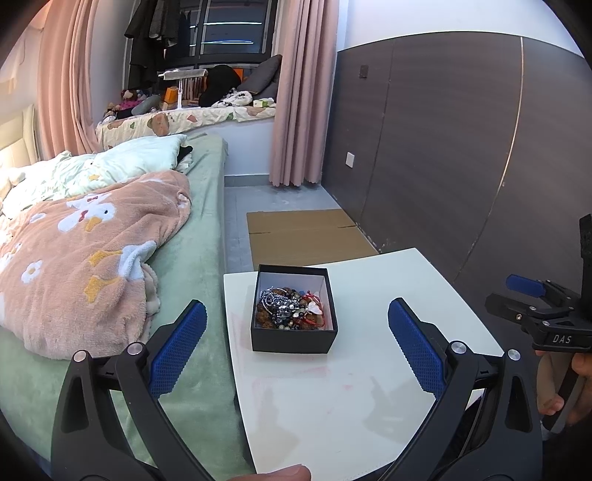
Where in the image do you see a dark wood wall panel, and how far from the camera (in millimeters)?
(444, 148), 721 millimeters

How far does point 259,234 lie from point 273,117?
964 mm

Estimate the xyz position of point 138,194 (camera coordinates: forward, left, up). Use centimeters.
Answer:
(45.3, 38.5, 10.6)

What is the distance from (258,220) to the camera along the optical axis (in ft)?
4.660

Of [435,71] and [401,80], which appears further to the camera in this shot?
[401,80]

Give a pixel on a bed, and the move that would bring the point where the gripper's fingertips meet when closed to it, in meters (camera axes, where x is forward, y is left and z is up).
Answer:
[185, 259], offset (0.288, 0.222, -0.010)

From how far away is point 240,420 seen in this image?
0.663 ft

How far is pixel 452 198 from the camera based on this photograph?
724mm

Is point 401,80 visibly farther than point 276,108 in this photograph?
No

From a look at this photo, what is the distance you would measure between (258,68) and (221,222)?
6.056 feet

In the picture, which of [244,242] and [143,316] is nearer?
[143,316]

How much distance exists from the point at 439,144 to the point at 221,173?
0.944 metres

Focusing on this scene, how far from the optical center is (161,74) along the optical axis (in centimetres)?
119.3

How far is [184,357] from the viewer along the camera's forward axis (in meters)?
0.078

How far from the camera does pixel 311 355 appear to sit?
0.930 feet

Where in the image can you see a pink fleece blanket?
[85,255]

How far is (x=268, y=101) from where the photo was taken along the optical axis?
1.531 m

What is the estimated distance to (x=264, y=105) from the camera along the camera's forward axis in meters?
1.530

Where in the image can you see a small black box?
[294, 339]

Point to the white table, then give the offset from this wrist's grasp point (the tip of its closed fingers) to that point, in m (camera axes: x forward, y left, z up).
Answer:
(352, 400), offset (0.097, -0.071, -0.172)

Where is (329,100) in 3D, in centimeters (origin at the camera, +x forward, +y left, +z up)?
(155.1, -26.6, 107.9)

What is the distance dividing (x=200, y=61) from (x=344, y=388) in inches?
114.22
